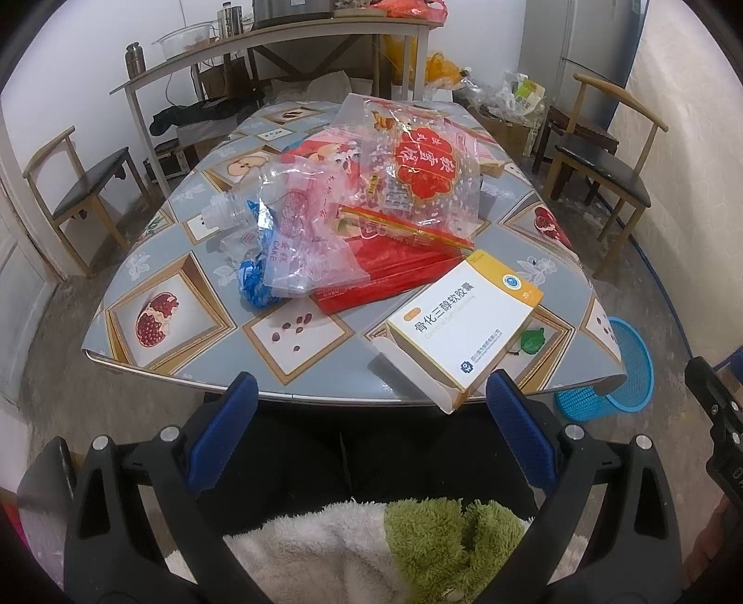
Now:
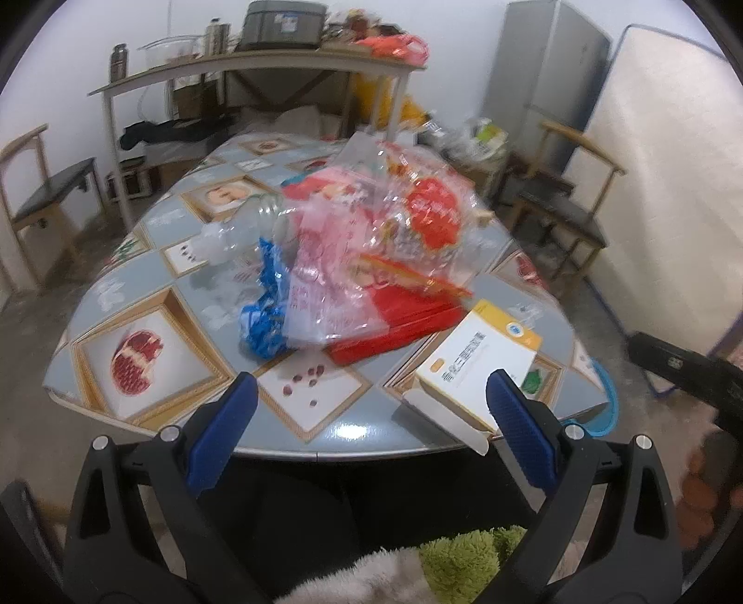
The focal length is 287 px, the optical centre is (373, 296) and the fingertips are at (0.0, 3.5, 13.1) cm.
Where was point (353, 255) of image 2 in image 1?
[335, 209]
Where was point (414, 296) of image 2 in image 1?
[405, 247]
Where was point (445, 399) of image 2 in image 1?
[414, 350]
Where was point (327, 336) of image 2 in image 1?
[307, 285]
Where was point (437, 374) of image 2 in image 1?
[409, 323]
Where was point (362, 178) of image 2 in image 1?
[357, 136]
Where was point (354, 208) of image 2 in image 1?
[347, 165]
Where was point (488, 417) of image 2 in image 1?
[459, 375]
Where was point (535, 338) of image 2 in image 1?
[535, 292]
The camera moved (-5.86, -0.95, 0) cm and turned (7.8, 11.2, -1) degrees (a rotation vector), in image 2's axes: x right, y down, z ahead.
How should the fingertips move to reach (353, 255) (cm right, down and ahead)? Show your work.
In image 1: (335, 209)
Lens distortion: small
With the camera's turn undone = (335, 209) rotated by (-7.8, -11.2, 1) degrees = (279, 246)
Shift in x = 279 - 353 = -74 px
Pixels from centre = 279 - 373 = -94 px
Depth = (focal length * move right - pixels from centre * move ahead) / shift = (287 * (-5.86) - (-94) * 0) / (-74) = (-1681.82 - 0) / (-74) = -1681.82 / (-74) = 22.7 cm
Right of the camera = (x - centre x) * depth / focal length = (353 - 373) * 22.7 / 287 = -1.6 cm
Down from the camera = (y - centre y) * depth / focal length = (255 - 296) * 22.7 / 287 = -3.2 cm
Offset = (right, down, depth) - fingertips = (-1.6, -3.2, 22.7) - (0.0, 3.5, 13.1) = (-1.6, -6.7, 9.6) cm
Would the fingertips close on that exact spot? no
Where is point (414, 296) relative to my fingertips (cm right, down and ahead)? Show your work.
In image 1: (405, 247)
Lens distortion: small
With the camera's turn undone = (405, 247) rotated by (-7.8, -11.2, 1) degrees = (349, 287)
Shift in x = 349 - 414 = -65 px
Pixels from centre = 349 - 373 = -24 px
Depth = (focal length * move right - pixels from centre * move ahead) / shift = (287 * (-5.86) - (-24) * 0) / (-65) = (-1681.82 - 0) / (-65) = -1681.82 / (-65) = 25.9 cm
Right of the camera = (x - centre x) * depth / focal length = (414 - 373) * 25.9 / 287 = 3.7 cm
Down from the camera = (y - centre y) * depth / focal length = (296 - 296) * 25.9 / 287 = 0.0 cm
Offset = (right, down, depth) - fingertips = (3.7, 0.0, 25.9) - (0.0, 3.5, 13.1) = (3.7, -3.5, 12.8) cm
Would the fingertips close on that exact spot? no
